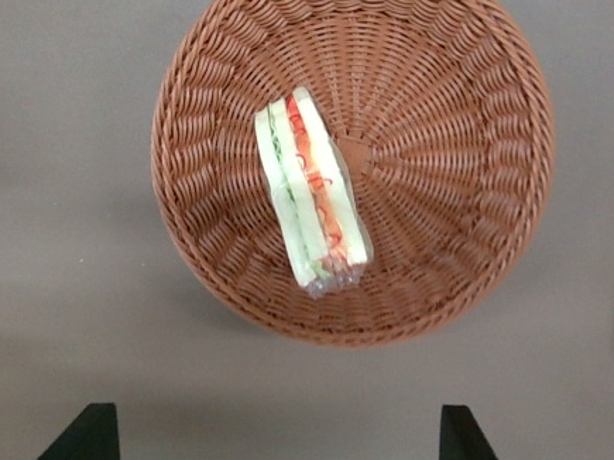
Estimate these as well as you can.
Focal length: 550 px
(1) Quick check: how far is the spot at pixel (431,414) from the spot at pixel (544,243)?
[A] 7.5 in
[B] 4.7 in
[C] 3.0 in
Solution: A
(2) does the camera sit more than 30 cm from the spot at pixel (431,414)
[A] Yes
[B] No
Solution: A
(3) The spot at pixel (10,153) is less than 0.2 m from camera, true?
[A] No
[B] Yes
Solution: A
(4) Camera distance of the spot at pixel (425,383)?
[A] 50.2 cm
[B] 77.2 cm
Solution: A
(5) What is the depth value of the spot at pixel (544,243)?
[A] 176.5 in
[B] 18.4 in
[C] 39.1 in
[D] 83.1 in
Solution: B
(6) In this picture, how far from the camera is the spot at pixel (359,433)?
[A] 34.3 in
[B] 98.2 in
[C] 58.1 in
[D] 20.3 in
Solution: D
